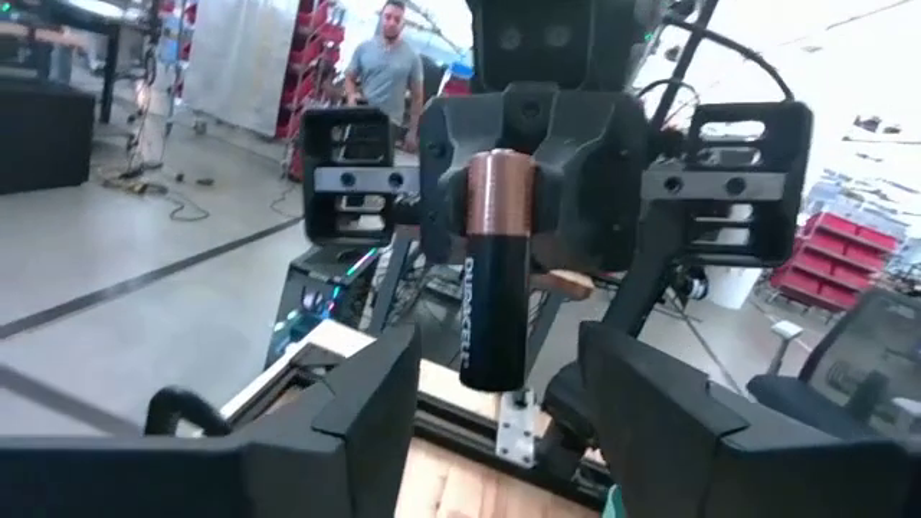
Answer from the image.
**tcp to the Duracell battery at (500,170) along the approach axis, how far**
~0.005 metres

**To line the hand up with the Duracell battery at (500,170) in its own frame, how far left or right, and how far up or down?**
0.002 metres to the left, 0.040 metres up

